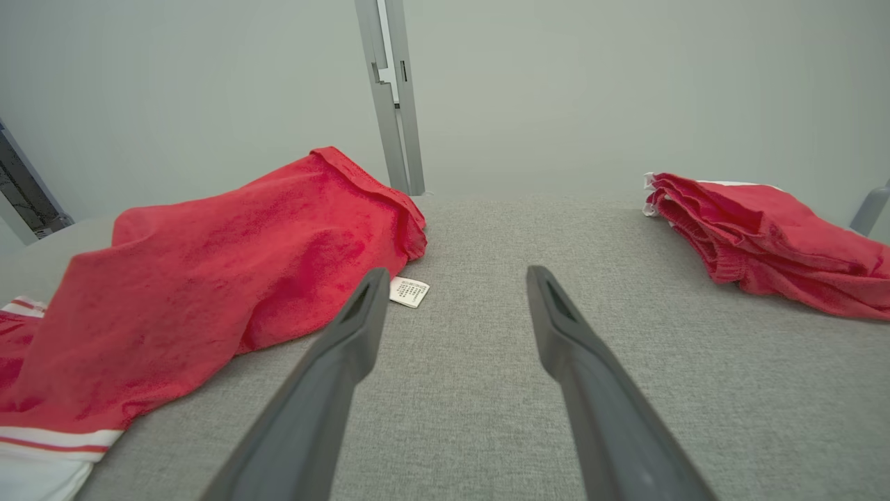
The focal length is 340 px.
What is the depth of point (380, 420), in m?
0.189
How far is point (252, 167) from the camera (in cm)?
78.2
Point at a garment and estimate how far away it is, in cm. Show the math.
Pixel: (222, 271)
Edge pixels: (151, 206), (230, 358)
Apparent size = √((230 - 151)² + (358 - 206)²) = 171 px
Real size ≈ 10.9 cm
Depth = focal length × real size / apparent size = 340 × 10.9 / 171 = 21.7 cm
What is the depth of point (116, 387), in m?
0.197
